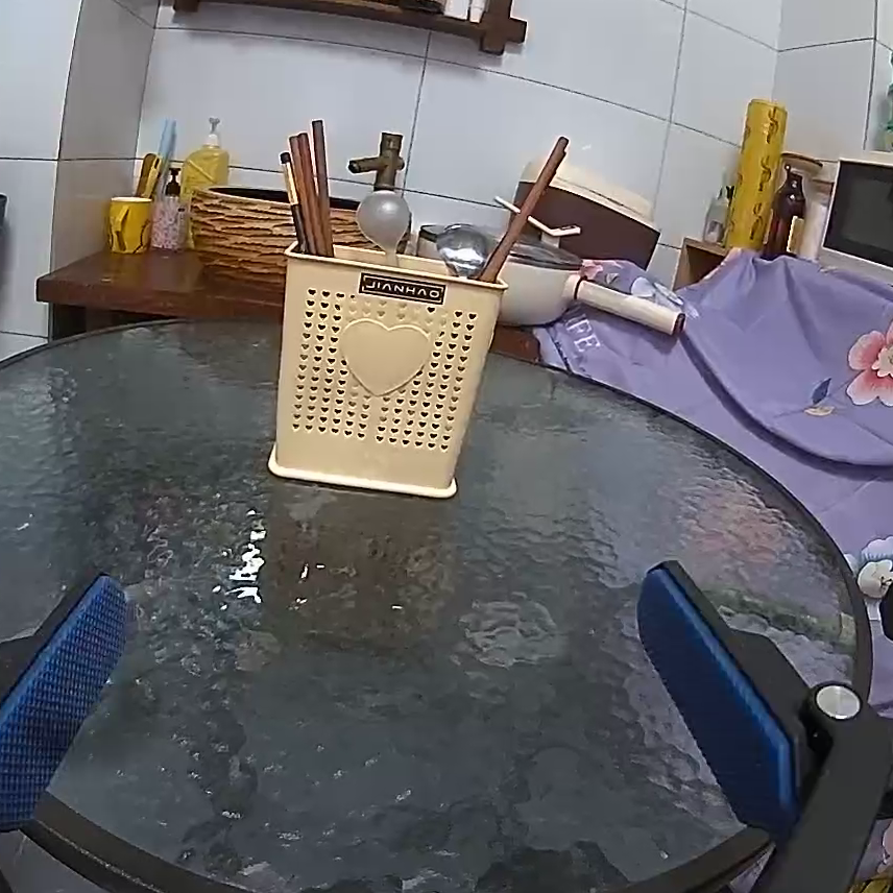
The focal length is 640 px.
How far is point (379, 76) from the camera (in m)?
1.253
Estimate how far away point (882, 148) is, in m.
0.947
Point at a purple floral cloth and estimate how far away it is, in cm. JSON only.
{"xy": [874, 407], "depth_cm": 72.4}
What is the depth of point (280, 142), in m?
1.284
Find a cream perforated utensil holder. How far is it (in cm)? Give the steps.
Pixel: (382, 346)
Edge pixels: (280, 356), (478, 384)
Size in the image = √((478 − 280)² + (384 − 356)²) = 200 px
Physical size ≈ 13.1 cm
Depth = focal length × physical size / size in the image = 640 × 13.1 / 200 = 41.9 cm
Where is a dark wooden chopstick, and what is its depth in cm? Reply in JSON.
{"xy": [555, 158], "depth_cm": 43.1}
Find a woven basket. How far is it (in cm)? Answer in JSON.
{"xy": [242, 228], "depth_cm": 93.8}
